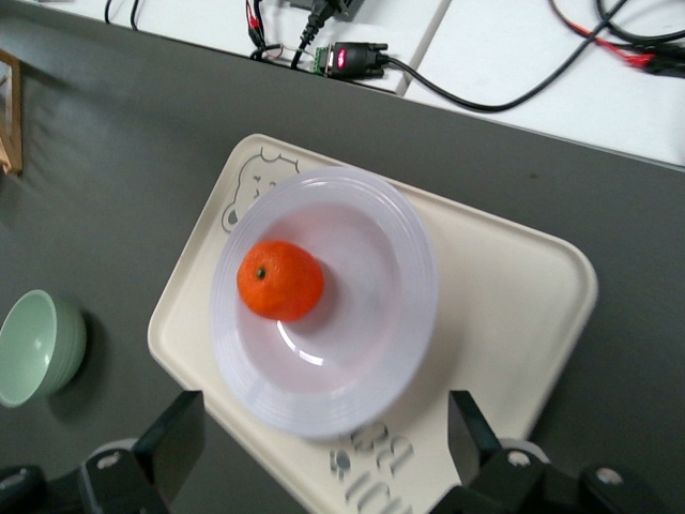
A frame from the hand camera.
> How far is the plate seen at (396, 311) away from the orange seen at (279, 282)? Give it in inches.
Around 3.8 inches
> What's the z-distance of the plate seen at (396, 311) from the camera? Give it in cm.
Around 33.7 centimetres
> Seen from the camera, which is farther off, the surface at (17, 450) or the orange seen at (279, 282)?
The surface at (17, 450)
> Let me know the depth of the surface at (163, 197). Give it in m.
Around 0.525 metres
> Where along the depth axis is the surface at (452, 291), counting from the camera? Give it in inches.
Around 12.6 inches
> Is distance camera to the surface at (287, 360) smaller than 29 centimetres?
No
